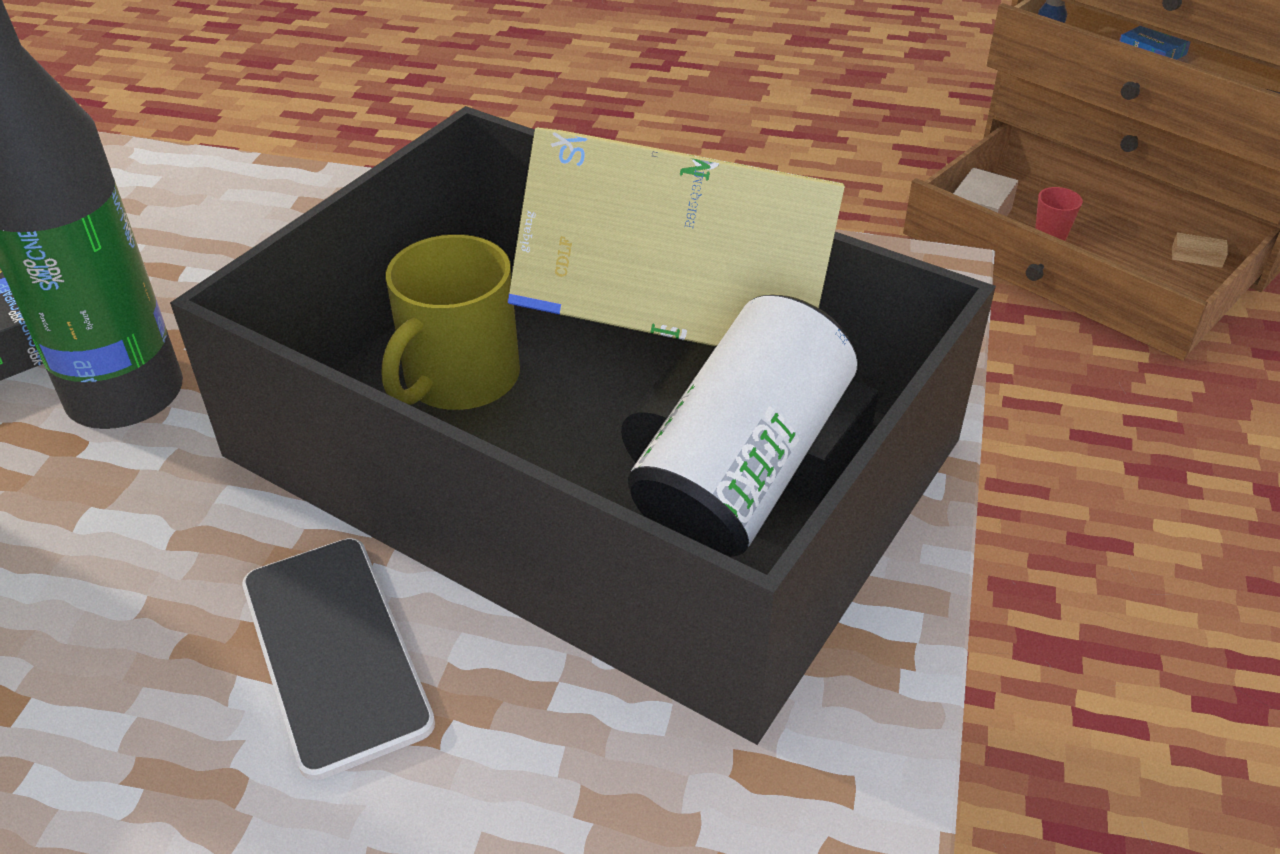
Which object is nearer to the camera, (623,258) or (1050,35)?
(623,258)

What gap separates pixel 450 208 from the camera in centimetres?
85.5

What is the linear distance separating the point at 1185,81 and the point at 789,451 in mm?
1543

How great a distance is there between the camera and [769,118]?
2417 millimetres

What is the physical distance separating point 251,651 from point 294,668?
0.03 metres

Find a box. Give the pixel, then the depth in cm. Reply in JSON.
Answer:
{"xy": [665, 236], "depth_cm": 65.2}

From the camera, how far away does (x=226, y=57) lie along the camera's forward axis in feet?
8.60

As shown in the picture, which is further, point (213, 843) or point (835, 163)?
point (835, 163)

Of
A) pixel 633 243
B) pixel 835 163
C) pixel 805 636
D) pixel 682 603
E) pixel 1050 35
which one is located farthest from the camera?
pixel 835 163

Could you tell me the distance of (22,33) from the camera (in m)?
2.71

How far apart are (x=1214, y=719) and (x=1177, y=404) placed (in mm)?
553

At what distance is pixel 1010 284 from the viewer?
79.42 inches

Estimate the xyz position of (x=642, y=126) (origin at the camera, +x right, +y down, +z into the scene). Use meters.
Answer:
(0.005, -0.588, 2.397)

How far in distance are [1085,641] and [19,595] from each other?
121.4 cm

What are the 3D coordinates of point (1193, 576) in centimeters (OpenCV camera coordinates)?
(70.8, 19.1, 156.6)

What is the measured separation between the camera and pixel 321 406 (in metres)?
0.65

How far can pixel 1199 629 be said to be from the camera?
1.50m

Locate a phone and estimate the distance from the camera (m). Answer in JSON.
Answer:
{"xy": [336, 659], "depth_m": 0.640}

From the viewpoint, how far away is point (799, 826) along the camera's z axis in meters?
0.58
